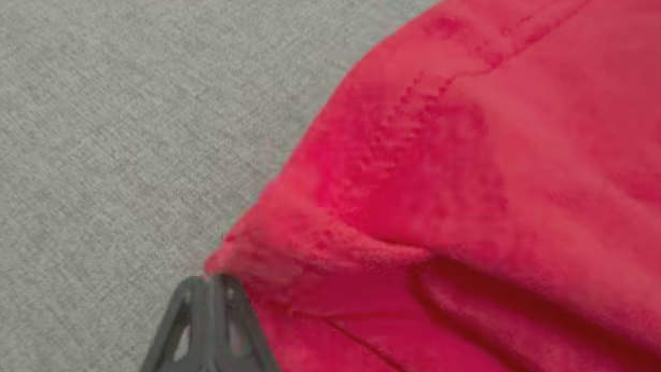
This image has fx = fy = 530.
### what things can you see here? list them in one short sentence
there's a red piece of stitched cloth, a grey woven-looking surface and dark gripper tips.

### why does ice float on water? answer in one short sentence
ice floats because it's less dense than liquid water.

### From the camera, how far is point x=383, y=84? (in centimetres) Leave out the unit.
11.0

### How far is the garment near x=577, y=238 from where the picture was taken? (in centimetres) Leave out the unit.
9.4

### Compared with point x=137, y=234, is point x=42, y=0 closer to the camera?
no

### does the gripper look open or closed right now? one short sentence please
the gripper looks closed, with its tips together.

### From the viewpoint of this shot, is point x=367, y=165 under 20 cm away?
yes

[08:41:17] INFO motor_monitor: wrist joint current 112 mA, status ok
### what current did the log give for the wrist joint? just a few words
112 mA

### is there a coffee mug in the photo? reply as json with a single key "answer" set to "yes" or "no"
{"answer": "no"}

